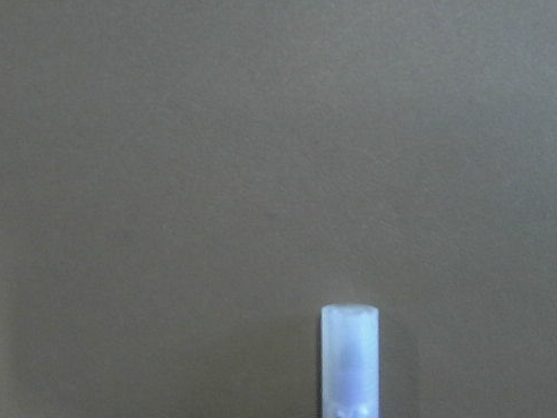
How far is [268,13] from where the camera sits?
0.150 metres

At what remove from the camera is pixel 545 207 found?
14.9 cm

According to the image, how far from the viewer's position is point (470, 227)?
15.0 cm

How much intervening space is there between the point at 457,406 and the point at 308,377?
0.145 ft

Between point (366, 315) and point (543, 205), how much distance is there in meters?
0.062

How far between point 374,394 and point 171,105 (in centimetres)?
9.9

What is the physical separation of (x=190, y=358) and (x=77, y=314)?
0.035 m

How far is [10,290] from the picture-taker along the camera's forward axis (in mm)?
155

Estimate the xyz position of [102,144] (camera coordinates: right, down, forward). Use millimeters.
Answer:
(-51, -19, 153)

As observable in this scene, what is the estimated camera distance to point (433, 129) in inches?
5.89

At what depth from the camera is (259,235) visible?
0.500 feet

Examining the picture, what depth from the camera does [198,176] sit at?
15.2cm

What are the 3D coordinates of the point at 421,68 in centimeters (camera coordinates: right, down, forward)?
(4.2, -4.1, 14.9)

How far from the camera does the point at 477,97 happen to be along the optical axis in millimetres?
149

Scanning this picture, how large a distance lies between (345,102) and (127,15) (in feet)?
0.222

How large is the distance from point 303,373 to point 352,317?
2.4 centimetres

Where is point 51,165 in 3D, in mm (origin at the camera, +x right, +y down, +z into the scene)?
(-65, -12, 154)

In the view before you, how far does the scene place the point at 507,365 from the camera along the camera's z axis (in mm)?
151
